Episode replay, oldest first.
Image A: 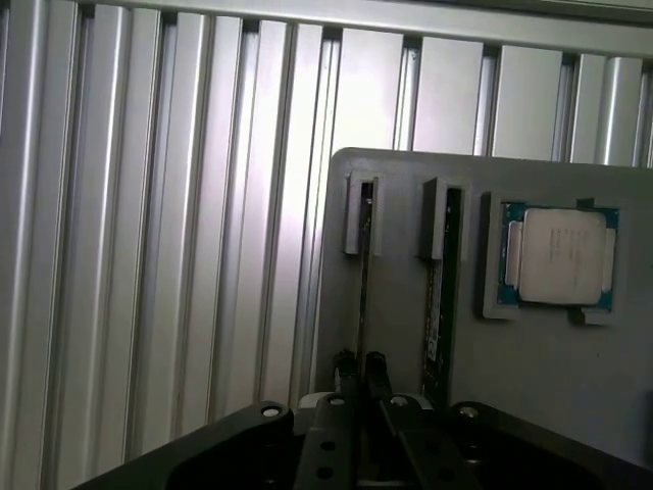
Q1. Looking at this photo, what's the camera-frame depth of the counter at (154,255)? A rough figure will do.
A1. 0.20 m

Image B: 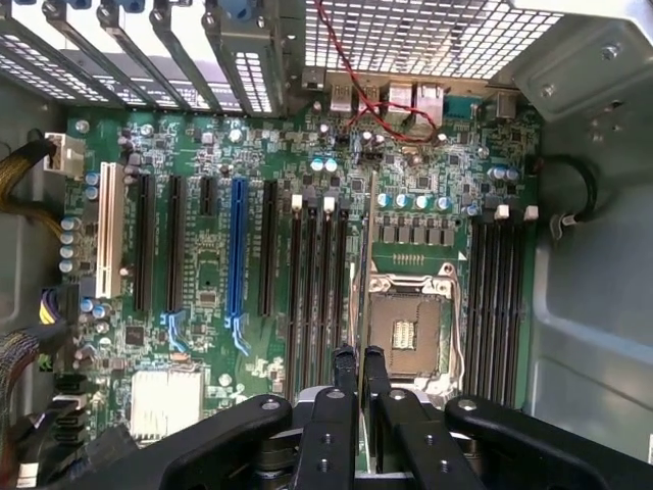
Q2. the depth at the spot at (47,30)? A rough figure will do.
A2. 0.17 m

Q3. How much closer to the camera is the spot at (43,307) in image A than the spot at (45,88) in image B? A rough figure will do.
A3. 0.04 m

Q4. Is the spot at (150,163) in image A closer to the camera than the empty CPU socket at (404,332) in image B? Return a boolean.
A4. True

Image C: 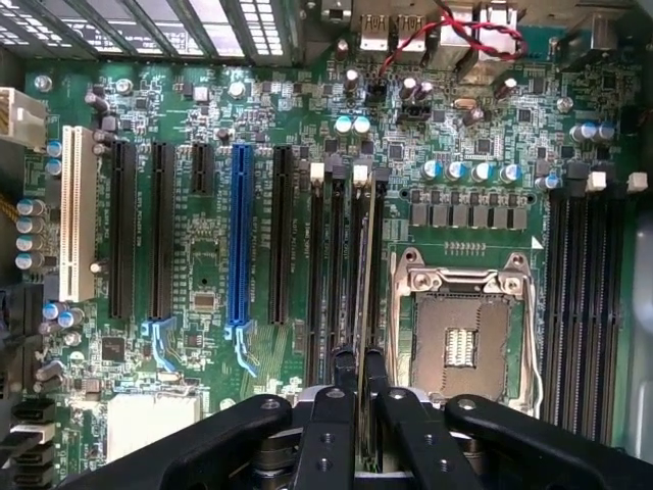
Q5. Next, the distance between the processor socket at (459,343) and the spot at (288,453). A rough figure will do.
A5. 0.14 m

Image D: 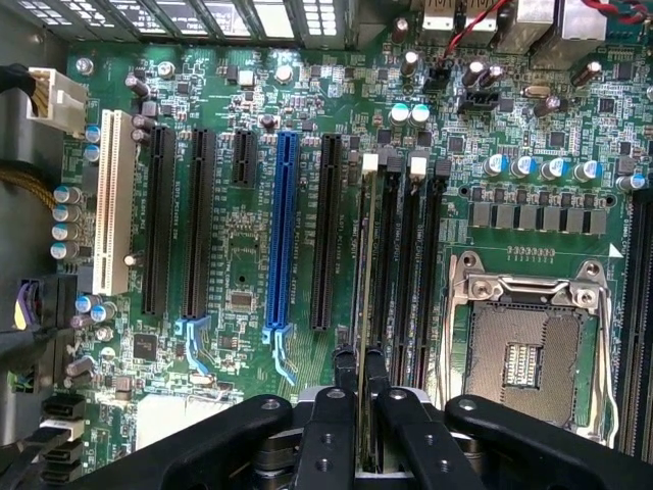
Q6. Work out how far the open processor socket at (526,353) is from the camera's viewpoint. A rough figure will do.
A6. 0.18 m

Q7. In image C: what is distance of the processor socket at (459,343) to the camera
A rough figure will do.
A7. 0.21 m

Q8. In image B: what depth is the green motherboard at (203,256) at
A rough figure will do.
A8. 0.27 m

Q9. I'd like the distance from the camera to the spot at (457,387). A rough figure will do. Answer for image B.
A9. 0.28 m

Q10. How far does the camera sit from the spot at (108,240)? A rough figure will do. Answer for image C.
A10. 0.21 m

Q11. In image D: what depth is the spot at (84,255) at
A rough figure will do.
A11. 0.20 m

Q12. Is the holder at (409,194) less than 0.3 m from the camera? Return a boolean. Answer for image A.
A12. True

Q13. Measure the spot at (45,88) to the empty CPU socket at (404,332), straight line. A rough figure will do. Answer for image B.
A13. 0.27 m

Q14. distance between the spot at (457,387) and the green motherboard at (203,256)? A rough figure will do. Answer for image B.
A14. 0.20 m

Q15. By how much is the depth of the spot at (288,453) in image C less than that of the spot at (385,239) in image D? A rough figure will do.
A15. 0.09 m

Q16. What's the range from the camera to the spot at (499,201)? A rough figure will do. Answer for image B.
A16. 0.27 m

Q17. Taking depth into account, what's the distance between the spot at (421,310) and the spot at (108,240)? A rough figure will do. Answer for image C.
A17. 0.17 m

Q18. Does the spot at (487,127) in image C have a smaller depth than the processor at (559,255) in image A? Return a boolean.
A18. False

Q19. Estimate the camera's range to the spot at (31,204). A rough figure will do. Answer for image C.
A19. 0.20 m

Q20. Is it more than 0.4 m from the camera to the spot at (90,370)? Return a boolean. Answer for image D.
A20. False

